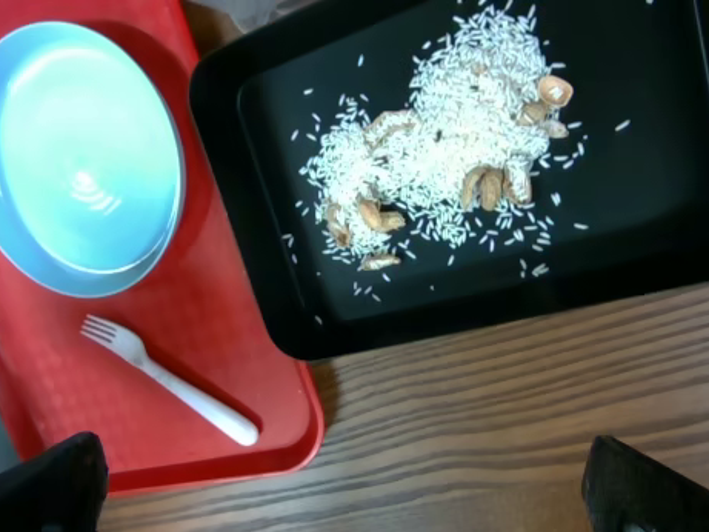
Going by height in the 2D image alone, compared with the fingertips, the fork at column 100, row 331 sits higher.
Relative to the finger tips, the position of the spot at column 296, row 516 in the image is lower.
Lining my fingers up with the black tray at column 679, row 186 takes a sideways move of 17 centimeters to the right.
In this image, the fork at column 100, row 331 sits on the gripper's left.
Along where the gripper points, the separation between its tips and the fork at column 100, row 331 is 26 centimeters.
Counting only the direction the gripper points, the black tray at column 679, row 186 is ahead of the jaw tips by 18 centimeters.
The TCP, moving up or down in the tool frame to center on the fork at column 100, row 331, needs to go 13 centimeters down.
